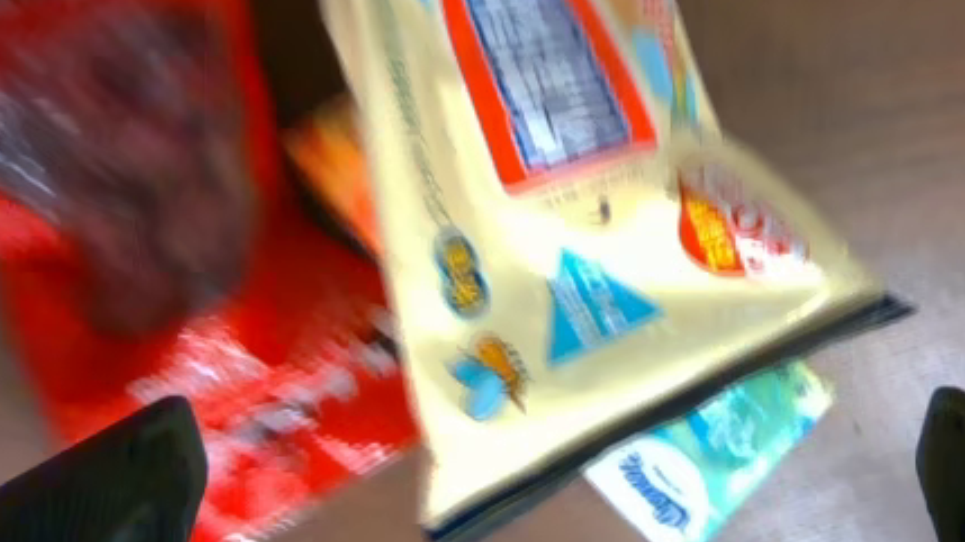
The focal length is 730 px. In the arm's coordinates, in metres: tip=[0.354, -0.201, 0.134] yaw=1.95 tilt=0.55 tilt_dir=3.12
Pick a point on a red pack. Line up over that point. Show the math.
Red pack: pixel (57, 106)
Going straight down, the gripper lands at: (483, 329)
Gap right in the image: about -0.101 m
Gap up in the image: about 0.052 m
Image right, in the arm's axes = (cos(yaw), sin(yaw)) = (cos(1.95), sin(1.95)) = (-0.370, 0.929)
Image up, in the arm's axes = (-sin(yaw), cos(yaw)) = (-0.929, -0.370)
Move = gap right * image right + gap up * image up = -0.101 * (-0.370, 0.929) + 0.052 * (-0.929, -0.370) = (-0.011, -0.113) m
Target = tip + move = (0.354, -0.201) + (-0.011, -0.113) = (0.343, -0.314) m
Distance to move = sqrt((-0.011)^2 + (-0.113)^2) = 0.114 m
Lined up already (within 0.02 m)? 0.114 >= 0.02, so no
